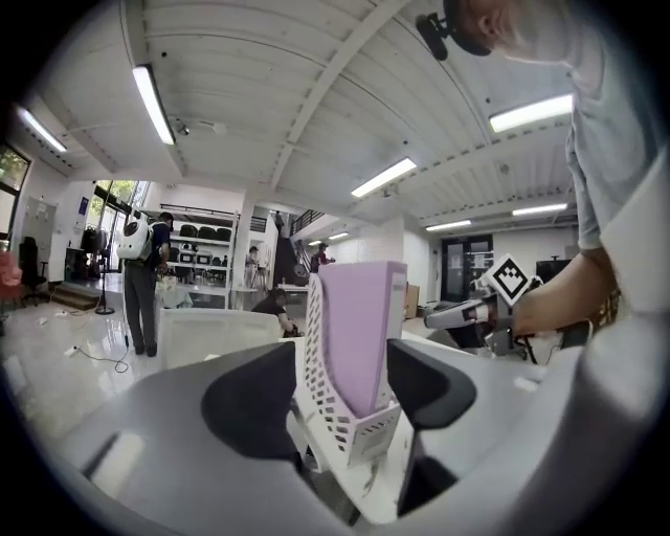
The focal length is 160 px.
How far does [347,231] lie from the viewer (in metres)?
5.597

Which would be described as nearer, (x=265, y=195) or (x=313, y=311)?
(x=313, y=311)

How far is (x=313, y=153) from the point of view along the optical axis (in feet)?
6.925

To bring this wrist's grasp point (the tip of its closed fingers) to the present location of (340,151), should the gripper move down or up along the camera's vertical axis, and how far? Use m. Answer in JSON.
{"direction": "up", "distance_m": 1.781}

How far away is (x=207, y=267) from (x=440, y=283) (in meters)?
6.837

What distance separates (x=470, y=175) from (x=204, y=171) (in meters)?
4.990

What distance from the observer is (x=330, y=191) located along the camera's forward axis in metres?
3.300

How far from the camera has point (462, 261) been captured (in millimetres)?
4869

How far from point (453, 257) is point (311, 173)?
18.229 ft

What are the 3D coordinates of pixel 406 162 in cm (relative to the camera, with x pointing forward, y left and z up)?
(165.7, -84.9, 127.7)

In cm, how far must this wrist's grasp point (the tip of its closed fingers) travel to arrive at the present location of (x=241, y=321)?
53.4

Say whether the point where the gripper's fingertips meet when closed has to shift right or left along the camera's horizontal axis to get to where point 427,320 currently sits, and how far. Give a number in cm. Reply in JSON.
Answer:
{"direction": "right", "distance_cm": 16.3}

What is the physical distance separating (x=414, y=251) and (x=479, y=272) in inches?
111.20

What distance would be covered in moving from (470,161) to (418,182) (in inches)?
36.83

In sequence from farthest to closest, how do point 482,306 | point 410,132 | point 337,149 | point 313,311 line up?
point 337,149 > point 410,132 > point 313,311 > point 482,306

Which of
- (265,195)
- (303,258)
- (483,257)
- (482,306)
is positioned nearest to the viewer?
(482,306)

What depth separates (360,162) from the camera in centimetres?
230.5

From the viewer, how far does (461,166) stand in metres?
1.754

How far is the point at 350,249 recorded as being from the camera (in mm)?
5723

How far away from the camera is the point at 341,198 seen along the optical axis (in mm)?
3613

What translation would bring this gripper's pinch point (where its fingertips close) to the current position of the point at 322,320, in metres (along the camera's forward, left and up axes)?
(0.168, 0.035, -0.047)

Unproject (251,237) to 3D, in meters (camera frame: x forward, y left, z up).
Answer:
(7.273, 4.307, 1.450)

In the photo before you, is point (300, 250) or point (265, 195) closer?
point (265, 195)

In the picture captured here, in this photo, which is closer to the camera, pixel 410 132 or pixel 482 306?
pixel 482 306

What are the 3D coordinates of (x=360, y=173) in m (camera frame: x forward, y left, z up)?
(2.594, -0.410, 1.675)

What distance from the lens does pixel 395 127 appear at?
4.970 ft

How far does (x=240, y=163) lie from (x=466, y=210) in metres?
5.177
